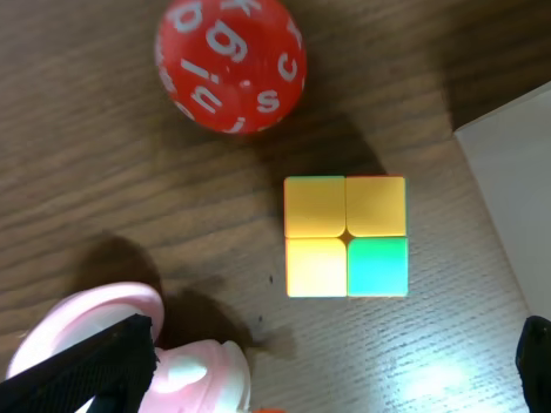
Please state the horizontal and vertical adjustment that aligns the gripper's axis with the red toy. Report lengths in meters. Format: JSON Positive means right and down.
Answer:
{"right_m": -0.037, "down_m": -0.063}
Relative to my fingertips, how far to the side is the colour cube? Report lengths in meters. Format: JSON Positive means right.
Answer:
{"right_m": 0.006}
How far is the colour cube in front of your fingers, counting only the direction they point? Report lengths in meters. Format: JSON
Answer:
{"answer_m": 0.063}
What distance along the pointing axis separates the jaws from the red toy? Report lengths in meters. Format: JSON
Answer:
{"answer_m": 0.080}
